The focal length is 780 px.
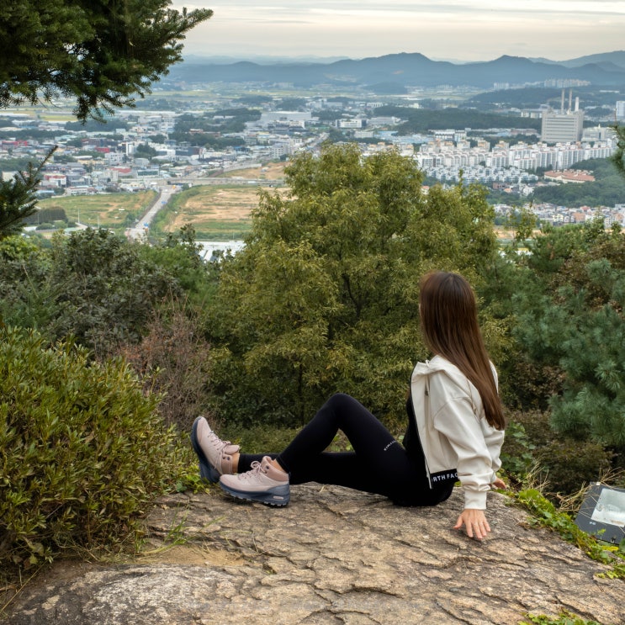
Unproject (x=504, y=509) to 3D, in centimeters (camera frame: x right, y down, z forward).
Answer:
(99, 102, 403)

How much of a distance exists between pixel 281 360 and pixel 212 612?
15401 millimetres

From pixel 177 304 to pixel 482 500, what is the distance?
14401 millimetres

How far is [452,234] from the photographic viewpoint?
58.1 feet

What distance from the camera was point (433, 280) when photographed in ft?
11.5

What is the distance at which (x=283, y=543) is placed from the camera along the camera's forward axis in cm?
343

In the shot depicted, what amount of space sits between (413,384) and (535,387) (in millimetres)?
14965

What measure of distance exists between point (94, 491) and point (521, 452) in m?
5.11

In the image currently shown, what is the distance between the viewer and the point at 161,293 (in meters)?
17.8

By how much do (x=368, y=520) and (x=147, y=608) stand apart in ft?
4.19

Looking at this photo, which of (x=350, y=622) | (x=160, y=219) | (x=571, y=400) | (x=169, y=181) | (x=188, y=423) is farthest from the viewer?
(x=169, y=181)

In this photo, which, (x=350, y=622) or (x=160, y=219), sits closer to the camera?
(x=350, y=622)

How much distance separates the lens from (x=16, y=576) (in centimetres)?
295

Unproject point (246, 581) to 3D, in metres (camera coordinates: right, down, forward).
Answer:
(-0.26, 1.05, 3.03)

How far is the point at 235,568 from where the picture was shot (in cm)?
316

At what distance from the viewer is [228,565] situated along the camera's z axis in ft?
10.5

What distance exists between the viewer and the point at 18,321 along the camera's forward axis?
30.3 ft

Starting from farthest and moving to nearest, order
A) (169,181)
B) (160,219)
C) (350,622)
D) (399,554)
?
1. (169,181)
2. (160,219)
3. (399,554)
4. (350,622)

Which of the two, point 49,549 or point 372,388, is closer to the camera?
point 49,549

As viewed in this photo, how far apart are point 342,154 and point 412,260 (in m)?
3.18

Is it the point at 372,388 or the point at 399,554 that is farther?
the point at 372,388

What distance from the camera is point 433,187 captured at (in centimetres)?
1900

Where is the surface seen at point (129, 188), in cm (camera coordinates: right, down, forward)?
(-1392, -939, 5903)
